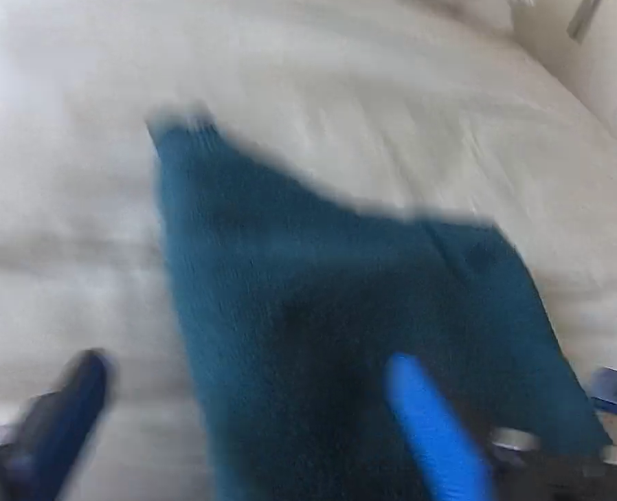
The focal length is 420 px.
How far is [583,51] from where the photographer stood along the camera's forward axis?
1.734m

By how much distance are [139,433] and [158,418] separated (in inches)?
0.47

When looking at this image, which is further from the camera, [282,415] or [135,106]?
[135,106]

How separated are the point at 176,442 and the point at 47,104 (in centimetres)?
29.6

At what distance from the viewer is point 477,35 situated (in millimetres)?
1210

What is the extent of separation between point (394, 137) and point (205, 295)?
13.36 inches

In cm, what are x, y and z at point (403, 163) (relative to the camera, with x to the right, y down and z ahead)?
(10.1, -8.9, 42.8)

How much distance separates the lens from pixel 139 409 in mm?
177

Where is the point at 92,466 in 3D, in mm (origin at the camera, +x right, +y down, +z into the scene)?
(-92, 98, 151)

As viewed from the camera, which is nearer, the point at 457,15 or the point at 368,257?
the point at 368,257

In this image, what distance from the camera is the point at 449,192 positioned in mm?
424

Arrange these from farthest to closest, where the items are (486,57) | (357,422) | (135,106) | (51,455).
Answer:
(486,57) > (135,106) > (357,422) > (51,455)

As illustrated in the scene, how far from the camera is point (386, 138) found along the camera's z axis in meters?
0.452

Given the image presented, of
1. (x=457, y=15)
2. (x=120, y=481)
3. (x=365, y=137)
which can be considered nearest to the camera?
(x=120, y=481)

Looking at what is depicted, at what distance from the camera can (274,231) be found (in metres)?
0.231

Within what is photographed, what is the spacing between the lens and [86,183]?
0.834 ft

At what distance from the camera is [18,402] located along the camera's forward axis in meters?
0.153

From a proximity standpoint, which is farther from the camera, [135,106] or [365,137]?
[365,137]

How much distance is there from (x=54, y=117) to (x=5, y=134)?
47 millimetres

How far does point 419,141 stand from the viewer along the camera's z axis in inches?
18.82

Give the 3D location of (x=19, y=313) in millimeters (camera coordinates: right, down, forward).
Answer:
(-149, 34, 180)

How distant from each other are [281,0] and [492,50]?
0.744 m

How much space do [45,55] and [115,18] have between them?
0.151 meters
